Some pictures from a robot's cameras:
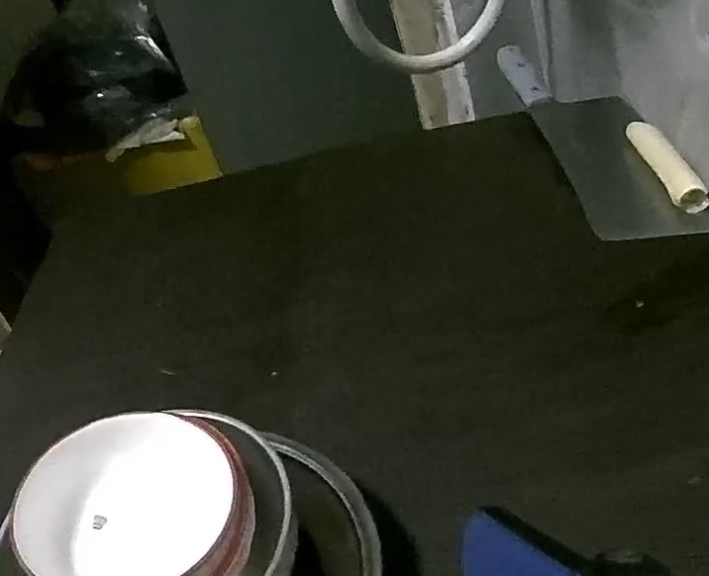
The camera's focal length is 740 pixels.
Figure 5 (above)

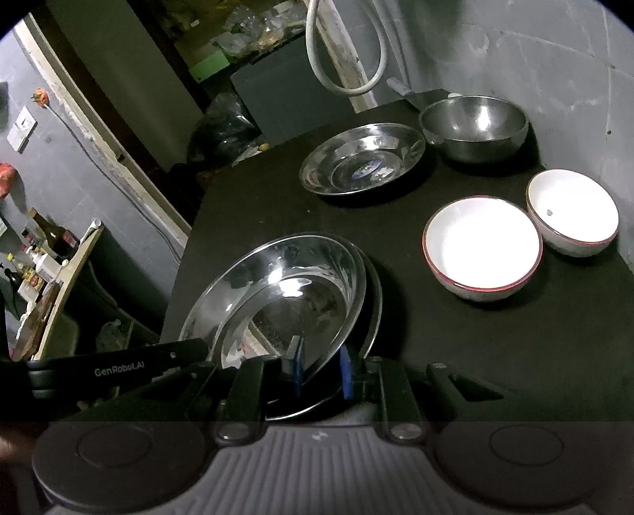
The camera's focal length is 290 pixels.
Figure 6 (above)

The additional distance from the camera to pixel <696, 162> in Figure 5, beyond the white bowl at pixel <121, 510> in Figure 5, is 7 inches.
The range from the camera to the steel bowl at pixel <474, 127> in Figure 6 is 11 inches.
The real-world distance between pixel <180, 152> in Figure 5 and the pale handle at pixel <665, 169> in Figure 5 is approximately 58 inches.
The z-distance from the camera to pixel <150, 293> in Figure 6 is 44 inches.
